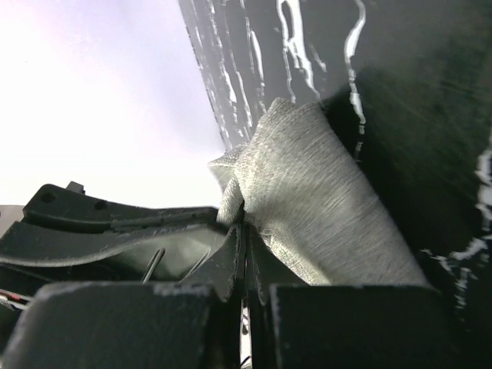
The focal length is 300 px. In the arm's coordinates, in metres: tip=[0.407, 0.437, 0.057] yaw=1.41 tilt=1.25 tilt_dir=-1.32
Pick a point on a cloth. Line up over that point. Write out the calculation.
Cloth: pixel (313, 207)
Where the gripper would land: (245, 226)
Gap right in the picture ≈ 0.010 m
Gap up in the picture ≈ 0.043 m
Picture right, in the arm's axes = (cos(yaw), sin(yaw)) = (cos(1.41), sin(1.41)) = (0.160, 0.987)
Picture up, in the arm's axes = (-sin(yaw), cos(yaw)) = (-0.987, 0.160)
Move = gap right × picture right + gap up × picture up = 0.010 × (0.160, 0.987) + 0.043 × (-0.987, 0.160) = (-0.041, 0.017) m
Target = tip + move = (0.407, 0.437) + (-0.041, 0.017) = (0.366, 0.454) m
Length of the move = √((-0.041)² + 0.017²) = 0.044 m
Lined up before the move (within 0.02 m)? 0.044 ≥ 0.02, so no
